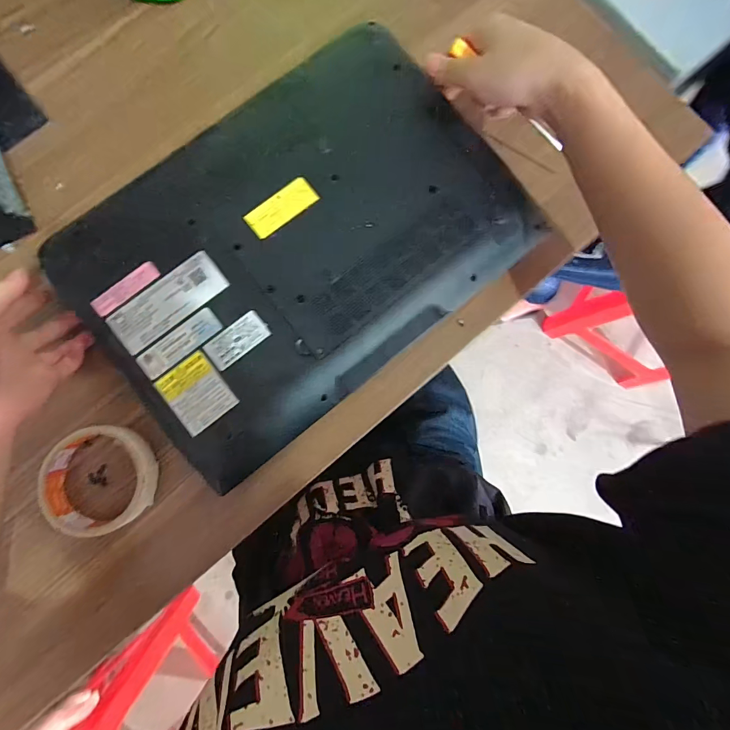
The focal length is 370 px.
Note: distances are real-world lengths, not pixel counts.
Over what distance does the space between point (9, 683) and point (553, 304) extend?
1.340m

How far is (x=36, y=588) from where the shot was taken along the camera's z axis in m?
0.323

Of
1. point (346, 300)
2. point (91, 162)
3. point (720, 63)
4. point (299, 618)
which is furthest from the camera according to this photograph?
point (720, 63)

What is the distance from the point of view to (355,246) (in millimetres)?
327

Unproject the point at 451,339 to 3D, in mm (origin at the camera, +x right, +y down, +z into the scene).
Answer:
(82, -24, 355)

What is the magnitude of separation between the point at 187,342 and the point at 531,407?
1028mm

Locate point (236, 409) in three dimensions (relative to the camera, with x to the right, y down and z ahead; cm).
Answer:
(-10.6, 3.7, 30.9)

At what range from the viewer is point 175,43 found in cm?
37.7

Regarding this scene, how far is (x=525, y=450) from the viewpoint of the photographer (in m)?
1.098

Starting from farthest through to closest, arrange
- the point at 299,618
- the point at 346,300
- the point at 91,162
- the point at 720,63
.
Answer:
the point at 720,63, the point at 91,162, the point at 346,300, the point at 299,618

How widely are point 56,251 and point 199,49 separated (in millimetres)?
251

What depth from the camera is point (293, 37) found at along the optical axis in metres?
0.398

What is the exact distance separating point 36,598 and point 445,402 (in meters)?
0.486

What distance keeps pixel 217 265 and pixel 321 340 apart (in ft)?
0.365

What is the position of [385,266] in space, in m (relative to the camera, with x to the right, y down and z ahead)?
(0.017, -0.085, 0.325)

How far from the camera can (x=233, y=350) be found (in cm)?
31.3

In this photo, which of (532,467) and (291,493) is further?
(532,467)

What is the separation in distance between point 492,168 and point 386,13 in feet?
0.787

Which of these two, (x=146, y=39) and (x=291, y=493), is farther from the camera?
(x=146, y=39)

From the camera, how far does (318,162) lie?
0.333 metres

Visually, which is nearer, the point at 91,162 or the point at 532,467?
the point at 91,162

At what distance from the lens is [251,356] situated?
0.314m

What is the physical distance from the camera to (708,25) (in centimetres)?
41.0
